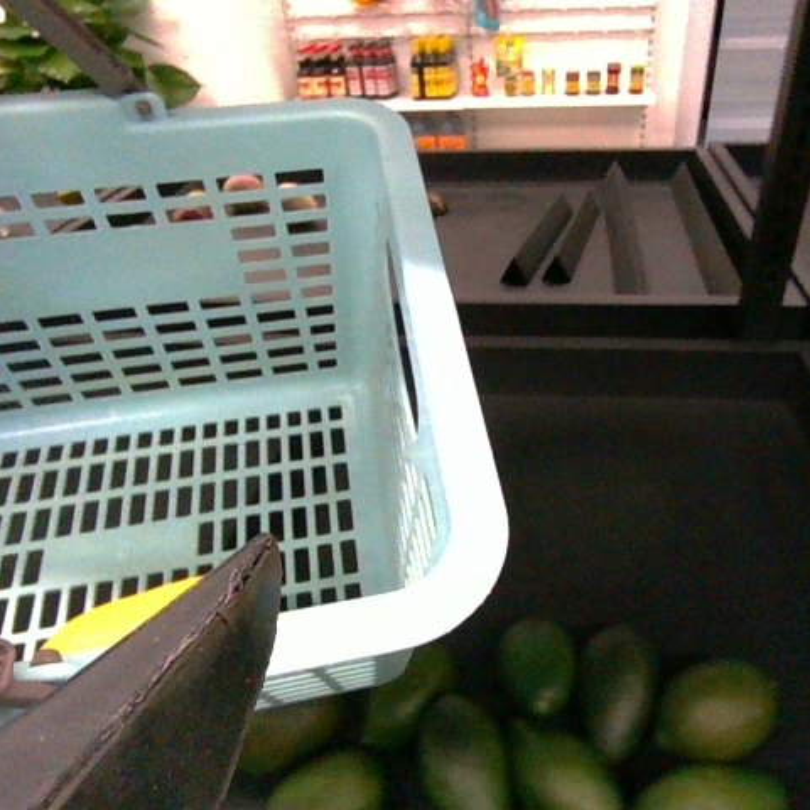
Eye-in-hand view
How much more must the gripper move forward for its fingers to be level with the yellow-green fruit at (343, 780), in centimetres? 14.6 cm
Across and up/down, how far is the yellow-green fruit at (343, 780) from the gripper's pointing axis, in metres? left: 0.097 m / down: 0.299 m
